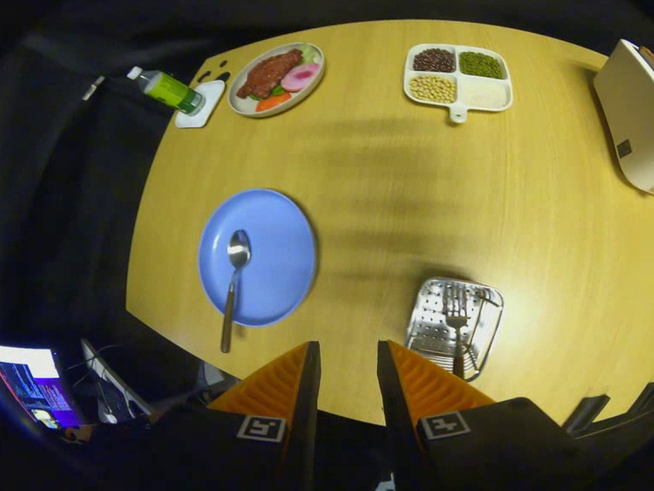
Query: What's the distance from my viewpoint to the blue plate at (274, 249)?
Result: Estimated at 38.2 cm.
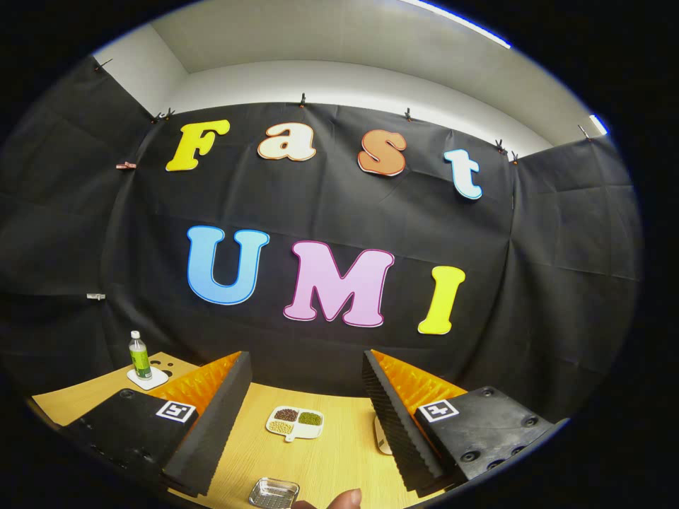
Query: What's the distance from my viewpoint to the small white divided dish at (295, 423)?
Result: Estimated at 47.0 cm.
